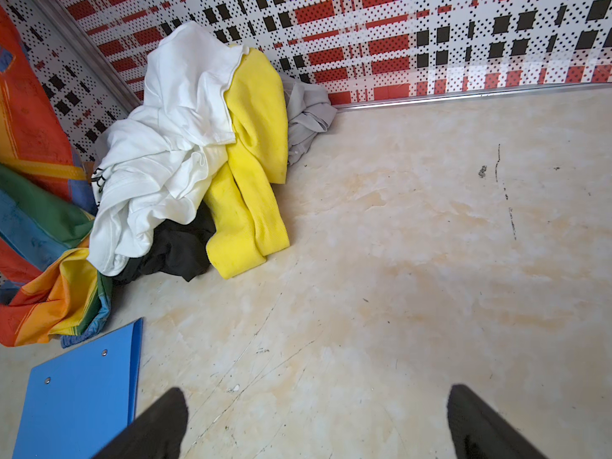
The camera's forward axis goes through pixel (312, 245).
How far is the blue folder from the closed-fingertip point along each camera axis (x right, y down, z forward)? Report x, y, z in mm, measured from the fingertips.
(-300, 119, 263)
